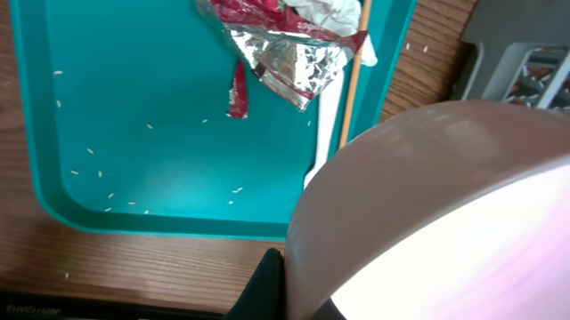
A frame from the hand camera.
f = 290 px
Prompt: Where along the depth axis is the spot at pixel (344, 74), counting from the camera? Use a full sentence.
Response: The range from the camera to the spot at pixel (344, 74) is 27 centimetres.

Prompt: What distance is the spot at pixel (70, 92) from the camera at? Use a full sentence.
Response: The spot at pixel (70, 92) appears at a camera distance of 24 centimetres.

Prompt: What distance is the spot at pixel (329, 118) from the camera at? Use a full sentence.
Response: Along the camera's viewing axis, the spot at pixel (329, 118) is 29 centimetres out.

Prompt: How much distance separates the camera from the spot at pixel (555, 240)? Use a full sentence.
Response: The spot at pixel (555, 240) sits 9 centimetres from the camera.

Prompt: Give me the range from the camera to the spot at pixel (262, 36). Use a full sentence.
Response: The distance from the camera to the spot at pixel (262, 36) is 22 centimetres.

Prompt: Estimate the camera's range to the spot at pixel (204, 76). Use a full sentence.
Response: Looking through the camera, the spot at pixel (204, 76) is about 25 centimetres away.

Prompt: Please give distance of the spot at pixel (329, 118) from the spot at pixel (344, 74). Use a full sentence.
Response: Measured in 3D, the distance from the spot at pixel (329, 118) to the spot at pixel (344, 74) is 4 centimetres.

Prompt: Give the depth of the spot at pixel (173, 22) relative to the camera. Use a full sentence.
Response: The distance between the camera and the spot at pixel (173, 22) comes out to 23 centimetres.

